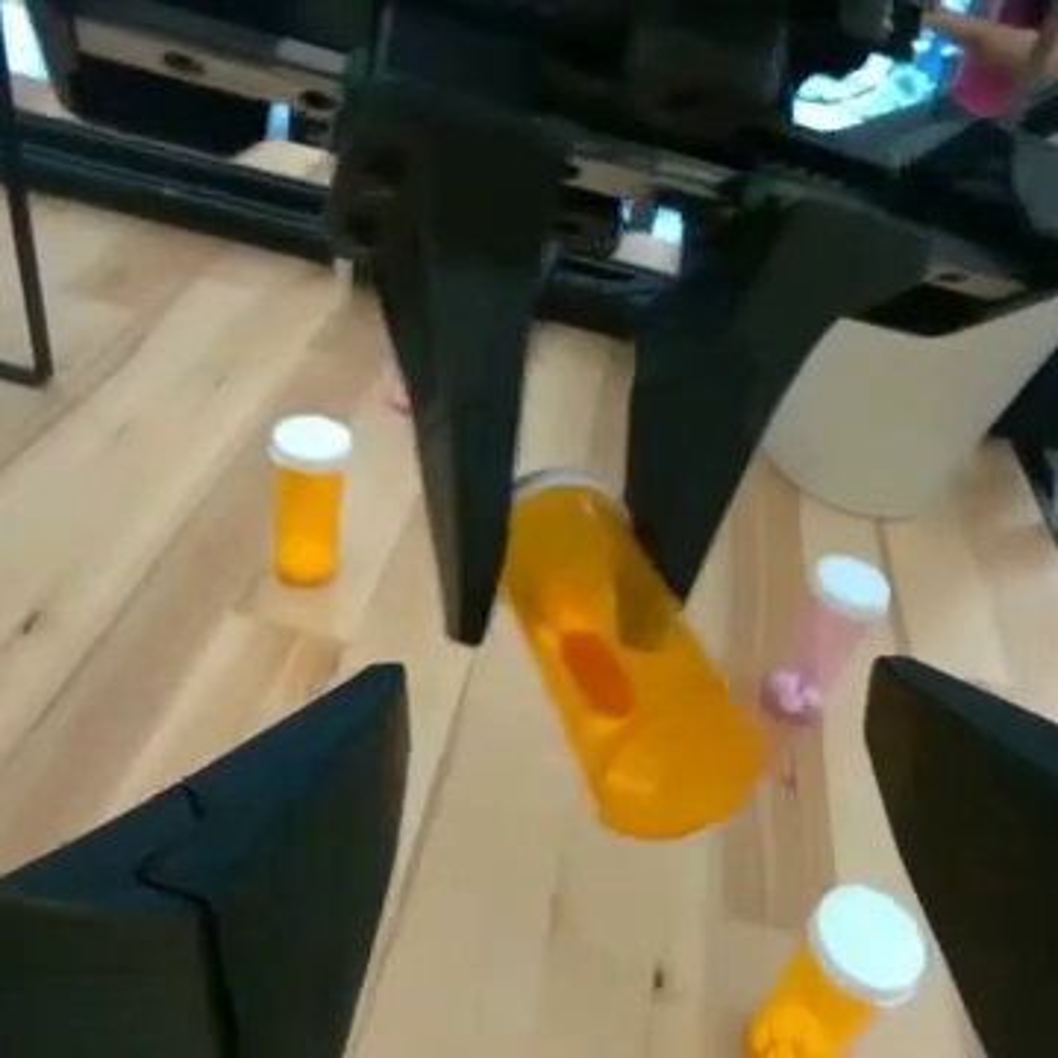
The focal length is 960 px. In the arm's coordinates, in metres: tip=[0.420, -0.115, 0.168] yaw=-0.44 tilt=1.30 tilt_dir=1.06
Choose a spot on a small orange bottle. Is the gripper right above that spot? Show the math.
Small orange bottle: at (662, 736)
Spot straight below the gripper: (599, 800)
Error right in the picture ~ 0.009 m
Error up in the picture ~ 0.011 m
Picture right, in the arm's axes = (cos(yaw), sin(yaw)) = (cos(-0.44), sin(-0.44)) = (0.905, -0.426)
Picture up, in the arm's axes = (-sin(yaw), cos(yaw)) = (0.426, 0.905)
Move = error right * picture right + error up * picture up = 0.009 * (0.905, -0.426) + 0.011 * (0.426, 0.905) = (0.013, 0.006) m
Target = tip + move = (0.420, -0.115) + (0.013, 0.006) = (0.433, -0.109) m
Distance to move = sqrt(0.013**2 + 0.006**2) = 0.014 m
Lined up (within 0.02 m)? 0.014 < 0.02, so yes
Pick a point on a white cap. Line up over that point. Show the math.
White cap: at (865, 930)
Spot straight below the gripper: (599, 800)
Error right in the picture ~ 0.092 m
Error up in the picture ~ 0.050 m (measured in the arm's xy plane; from this camera angle, the point appears below the landing spot)
Picture right, in the arm's axes = (cos(yaw), sin(yaw)) = (cos(-0.44), sin(-0.44)) = (0.905, -0.426)
Picture up, in the arm's axes = (-sin(yaw), cos(yaw)) = (0.426, 0.905)
Move = error right * picture right + error up * picture up = 0.092 * (0.905, -0.426) + 0.050 * (0.426, 0.905) = (0.105, 0.006) m
Target = tip + move = (0.420, -0.115) + (0.105, 0.006) = (0.525, -0.109) m
Distance to move = sqrt(0.105**2 + 0.006**2) = 0.105 m
Lined up to begin with (within 0.02 m)? 0.105 >= 0.02, so no
